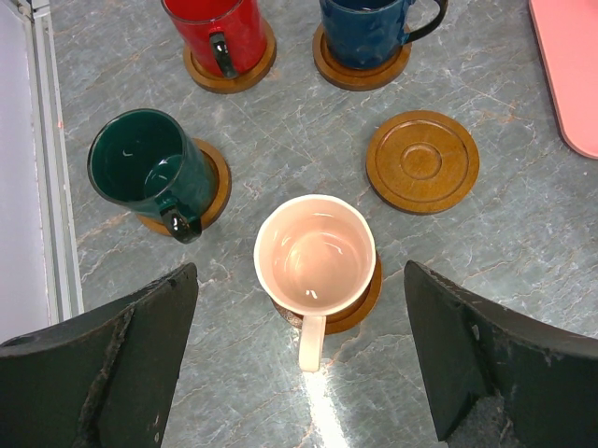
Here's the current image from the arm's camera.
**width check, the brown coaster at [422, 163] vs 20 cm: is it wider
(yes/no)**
No.

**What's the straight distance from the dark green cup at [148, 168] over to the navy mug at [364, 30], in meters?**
0.253 m.

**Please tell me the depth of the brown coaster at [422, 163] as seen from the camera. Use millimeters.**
365 mm.

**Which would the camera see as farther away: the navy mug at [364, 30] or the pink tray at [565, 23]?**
The pink tray.

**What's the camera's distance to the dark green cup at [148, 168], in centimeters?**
37.7 cm.

